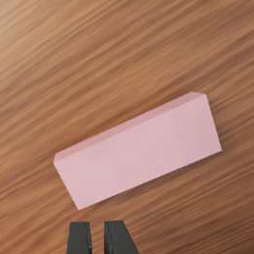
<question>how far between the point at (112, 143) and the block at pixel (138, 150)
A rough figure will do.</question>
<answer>~21 millimetres</answer>
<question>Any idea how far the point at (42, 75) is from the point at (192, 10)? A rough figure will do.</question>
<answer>~116 millimetres</answer>
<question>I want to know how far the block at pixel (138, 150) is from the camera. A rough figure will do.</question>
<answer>~194 millimetres</answer>
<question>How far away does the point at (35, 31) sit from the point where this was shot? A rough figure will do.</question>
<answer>~185 millimetres</answer>
